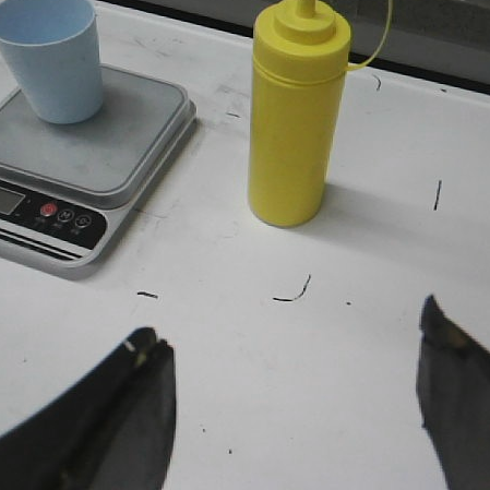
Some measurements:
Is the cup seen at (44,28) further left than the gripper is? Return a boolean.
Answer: true
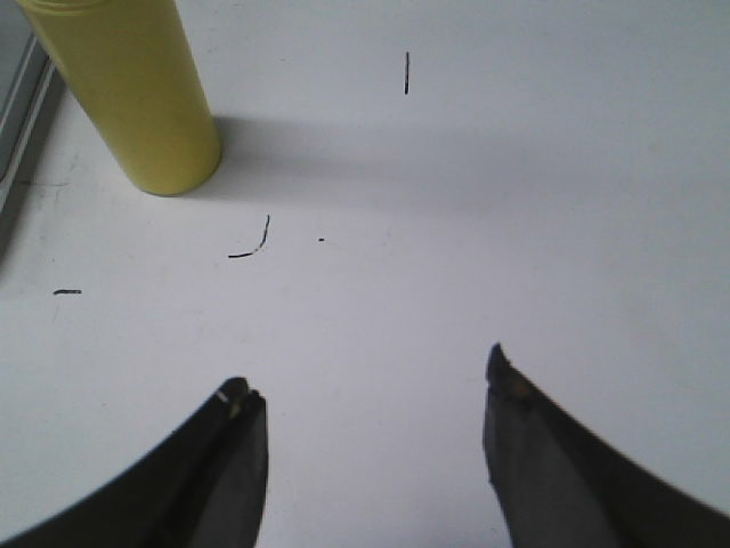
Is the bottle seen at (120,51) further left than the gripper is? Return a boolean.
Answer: true
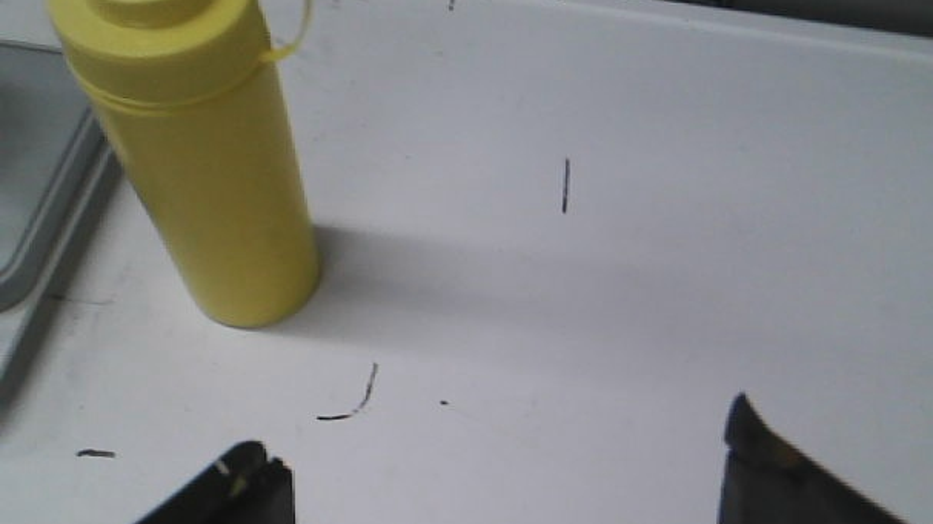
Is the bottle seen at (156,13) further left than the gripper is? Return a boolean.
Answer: true
